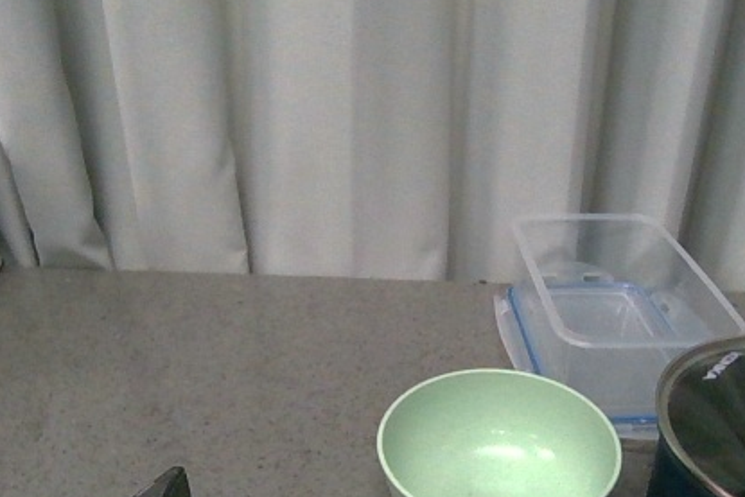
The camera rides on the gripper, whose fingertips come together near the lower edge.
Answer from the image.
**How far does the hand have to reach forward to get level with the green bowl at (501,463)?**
26.9 centimetres ahead.

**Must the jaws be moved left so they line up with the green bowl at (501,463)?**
No.

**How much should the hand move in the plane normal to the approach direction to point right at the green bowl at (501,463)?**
Move the gripper 4.6 centimetres right and 23.0 centimetres down.

